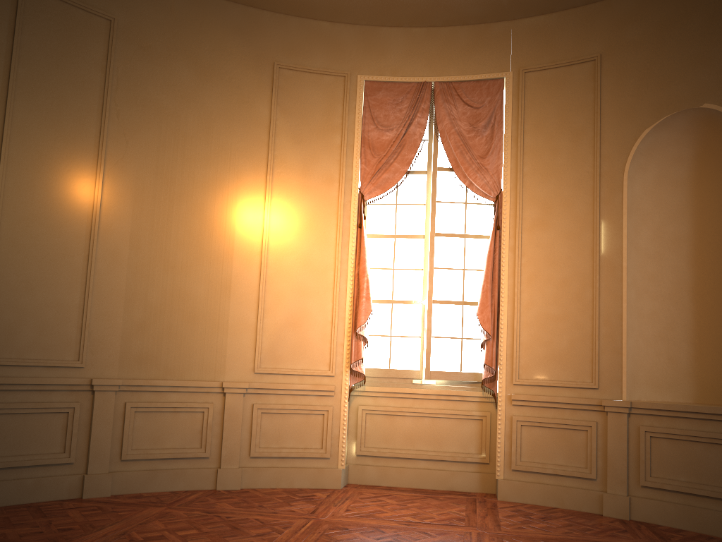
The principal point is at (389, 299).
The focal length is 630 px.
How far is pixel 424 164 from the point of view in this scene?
234 inches

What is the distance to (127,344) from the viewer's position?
4966mm

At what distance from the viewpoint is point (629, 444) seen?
483 cm

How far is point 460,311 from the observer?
569 centimetres

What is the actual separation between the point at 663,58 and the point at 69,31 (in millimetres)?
4654

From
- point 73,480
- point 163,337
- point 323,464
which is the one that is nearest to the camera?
point 73,480

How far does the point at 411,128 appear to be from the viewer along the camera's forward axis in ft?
18.9

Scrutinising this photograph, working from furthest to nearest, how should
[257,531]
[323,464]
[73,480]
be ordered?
[323,464], [73,480], [257,531]

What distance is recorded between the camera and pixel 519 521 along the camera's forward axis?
4.54 metres

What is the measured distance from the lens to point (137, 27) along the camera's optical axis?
16.9ft

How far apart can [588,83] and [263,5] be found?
2968mm

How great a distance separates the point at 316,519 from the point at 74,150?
131 inches

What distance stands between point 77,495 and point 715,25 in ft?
19.5

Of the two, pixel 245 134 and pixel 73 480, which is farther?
pixel 245 134

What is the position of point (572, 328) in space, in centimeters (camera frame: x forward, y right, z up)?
(517, 151, -24)

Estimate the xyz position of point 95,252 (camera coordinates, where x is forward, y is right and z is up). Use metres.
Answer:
(4.84, -2.28, 0.37)

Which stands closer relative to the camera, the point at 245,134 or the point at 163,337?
the point at 163,337

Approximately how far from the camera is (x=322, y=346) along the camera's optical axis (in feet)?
18.2

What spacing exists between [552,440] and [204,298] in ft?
10.3

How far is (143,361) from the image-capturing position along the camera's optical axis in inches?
198

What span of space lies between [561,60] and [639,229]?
165cm

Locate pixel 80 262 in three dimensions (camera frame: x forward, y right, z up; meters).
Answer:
(4.79, -2.37, 0.29)

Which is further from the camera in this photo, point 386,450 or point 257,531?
point 386,450
